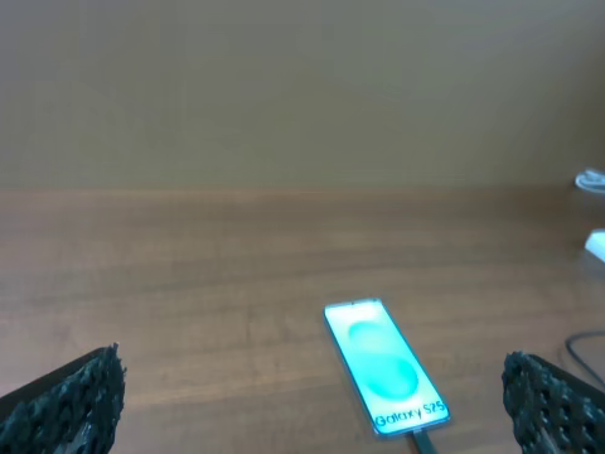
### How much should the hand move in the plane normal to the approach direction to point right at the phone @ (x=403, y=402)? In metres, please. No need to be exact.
It's 0.07 metres right and 0.21 metres down in the gripper's frame.

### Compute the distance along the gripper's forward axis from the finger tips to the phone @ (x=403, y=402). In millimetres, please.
Around 174 millimetres forward.

